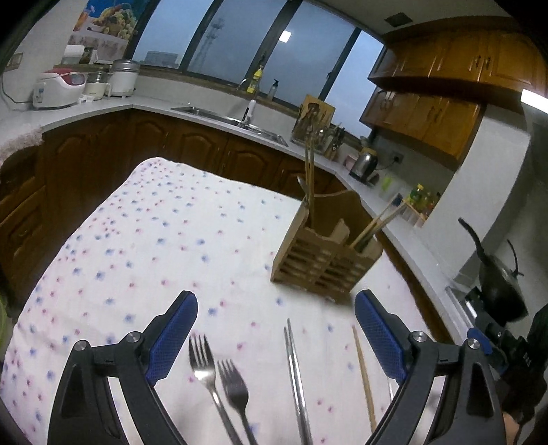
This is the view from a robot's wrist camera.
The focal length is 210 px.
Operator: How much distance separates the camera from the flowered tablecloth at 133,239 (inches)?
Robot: 11.8 inches
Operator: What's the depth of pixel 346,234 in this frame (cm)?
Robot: 32.2 centimetres
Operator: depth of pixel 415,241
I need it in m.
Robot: 0.844 metres
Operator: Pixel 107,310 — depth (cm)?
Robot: 18.8 centimetres
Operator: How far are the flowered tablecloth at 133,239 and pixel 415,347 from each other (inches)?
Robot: 14.7 inches
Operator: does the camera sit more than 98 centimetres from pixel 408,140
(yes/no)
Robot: yes
